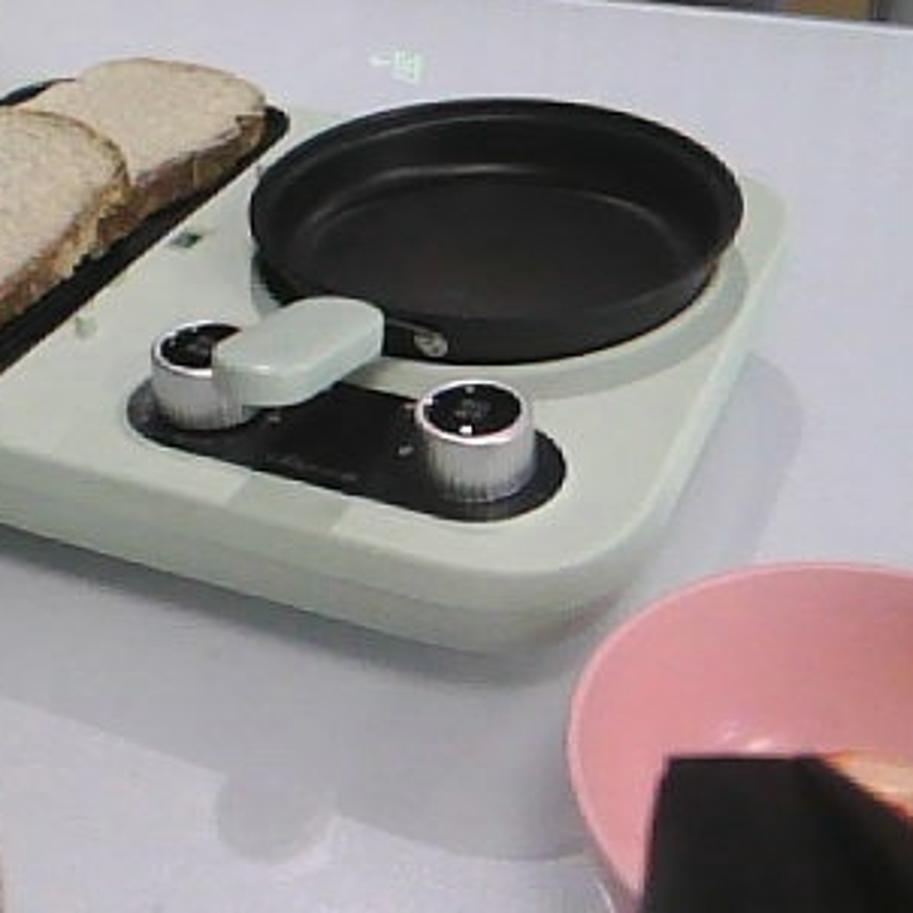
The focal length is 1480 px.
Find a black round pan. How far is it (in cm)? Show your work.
Pixel: (512, 228)
Opposite edges: (255, 231), (736, 231)
Span in the image = 736 - 255 = 481 px
Physical span ≈ 15.6 cm
Distance = focal length * physical span / span in the image = 1480 * 15.6 / 481 = 48.0 cm
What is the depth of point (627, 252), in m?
0.51
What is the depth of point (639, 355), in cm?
45.1
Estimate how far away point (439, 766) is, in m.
0.40
